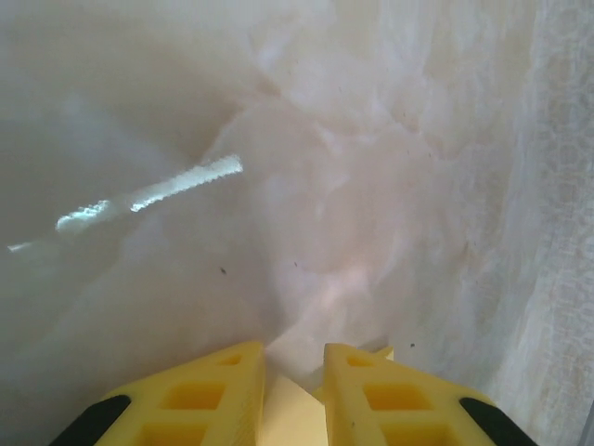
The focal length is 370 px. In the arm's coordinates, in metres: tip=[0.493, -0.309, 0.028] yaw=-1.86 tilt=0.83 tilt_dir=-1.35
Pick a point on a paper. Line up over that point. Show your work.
Paper: pixel (290, 418)
Going straight down, the gripper lands at: (275, 350)
Gap right in the image ~ 0.007 m
Gap up in the image ~ -0.023 m
Image right, in the arm's axes = (cos(yaw), sin(yaw)) = (cos(-1.86), sin(-1.86)) = (-0.285, -0.958)
Image up, in the arm's axes = (-sin(yaw), cos(yaw)) = (0.958, -0.285)
Move = gap right * image right + gap up * image up = 0.007 * (-0.285, -0.958) + (-0.023) * (0.958, -0.285) = (-0.024, 0.000) m
New position = tip + move = (0.493, -0.309) + (-0.024, 0.000) = (0.469, -0.309) m
Length of the move = sqrt((-0.024)**2 + 0.000**2) = 0.024 m
Already lined up (within 0.02 m)? 0.024 >= 0.02, so no
